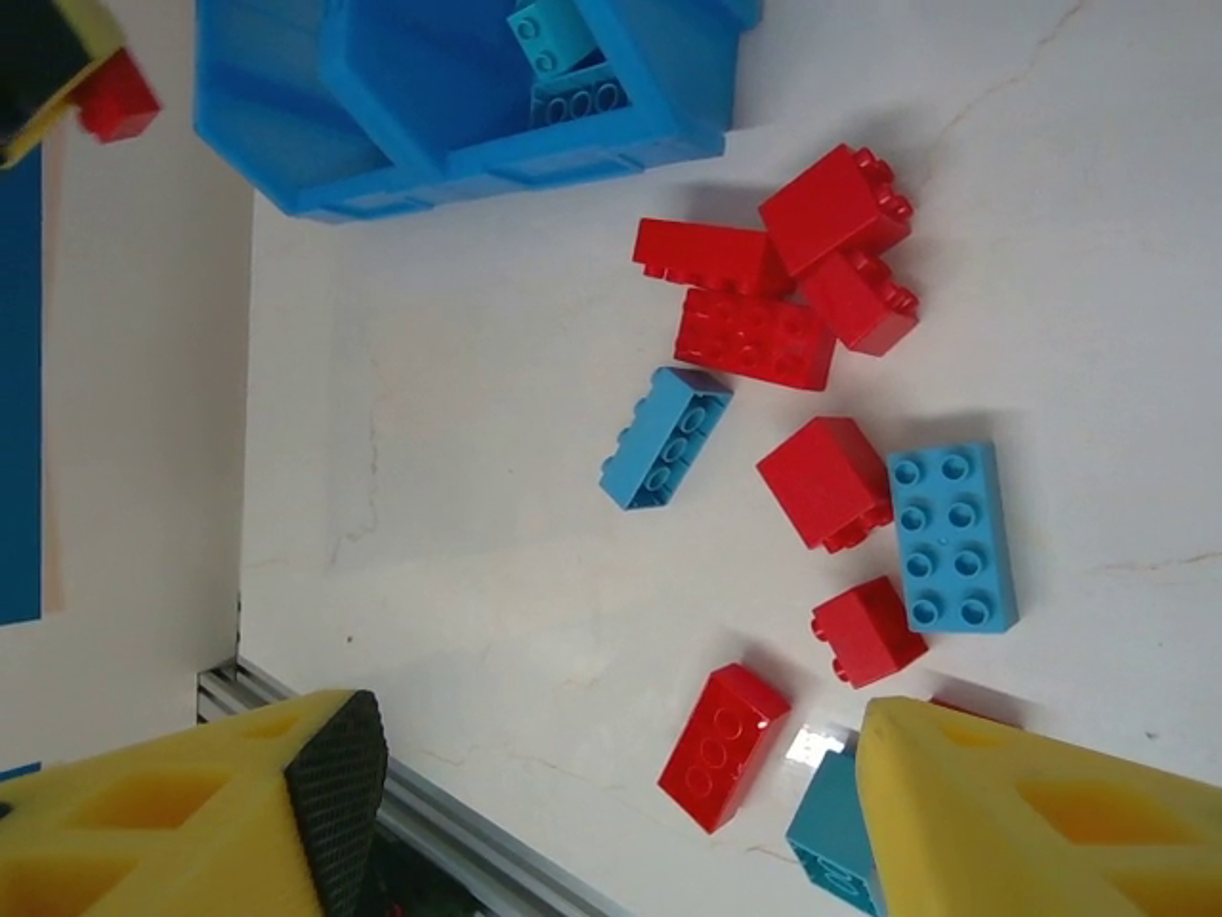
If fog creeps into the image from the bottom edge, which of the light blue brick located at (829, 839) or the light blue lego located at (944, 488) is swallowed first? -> the light blue brick
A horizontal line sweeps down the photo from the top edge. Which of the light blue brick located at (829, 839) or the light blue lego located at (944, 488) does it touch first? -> the light blue lego
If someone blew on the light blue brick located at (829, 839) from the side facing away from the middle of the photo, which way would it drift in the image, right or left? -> left
